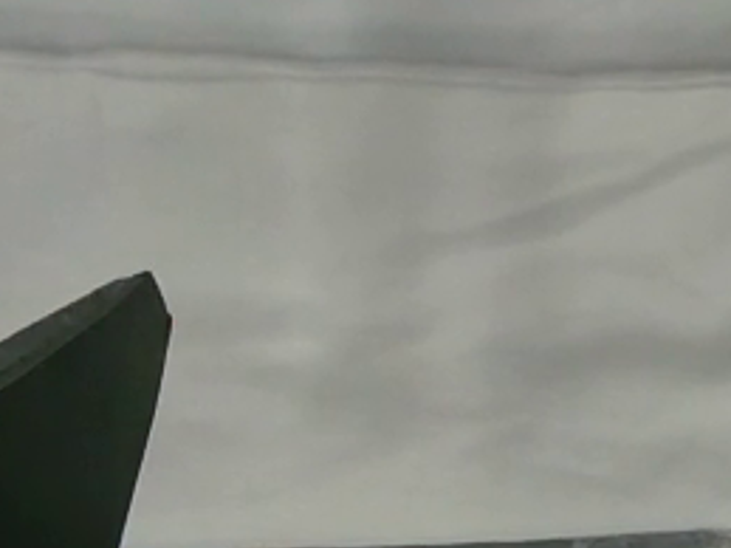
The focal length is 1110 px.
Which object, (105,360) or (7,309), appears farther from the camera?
(7,309)

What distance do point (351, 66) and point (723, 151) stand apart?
3.45 inches

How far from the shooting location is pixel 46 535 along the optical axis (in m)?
0.118

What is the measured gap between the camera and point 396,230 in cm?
25.6

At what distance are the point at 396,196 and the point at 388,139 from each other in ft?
0.043

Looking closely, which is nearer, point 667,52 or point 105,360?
point 105,360

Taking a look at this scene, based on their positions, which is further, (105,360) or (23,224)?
(23,224)

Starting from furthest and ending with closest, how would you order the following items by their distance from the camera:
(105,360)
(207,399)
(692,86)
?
(207,399) > (692,86) > (105,360)

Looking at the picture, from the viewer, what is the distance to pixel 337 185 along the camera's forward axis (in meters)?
0.256

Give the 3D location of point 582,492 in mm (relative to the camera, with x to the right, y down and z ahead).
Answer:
(52, 52, 264)

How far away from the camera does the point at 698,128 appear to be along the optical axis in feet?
0.805

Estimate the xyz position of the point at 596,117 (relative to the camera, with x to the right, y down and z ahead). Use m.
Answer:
(0.053, -0.036, 0.248)

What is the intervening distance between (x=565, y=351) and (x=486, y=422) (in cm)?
2.5

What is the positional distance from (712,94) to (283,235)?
104 mm

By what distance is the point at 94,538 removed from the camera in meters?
0.130

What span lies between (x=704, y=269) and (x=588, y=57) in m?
0.056

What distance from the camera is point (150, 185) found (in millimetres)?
259

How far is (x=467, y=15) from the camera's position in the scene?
25.0cm

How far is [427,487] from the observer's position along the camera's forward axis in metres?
0.268

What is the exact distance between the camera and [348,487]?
0.269m

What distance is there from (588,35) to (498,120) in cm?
2.9

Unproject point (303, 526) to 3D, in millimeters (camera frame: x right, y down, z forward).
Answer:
(-14, 59, 273)

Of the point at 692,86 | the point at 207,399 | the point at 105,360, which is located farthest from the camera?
the point at 207,399
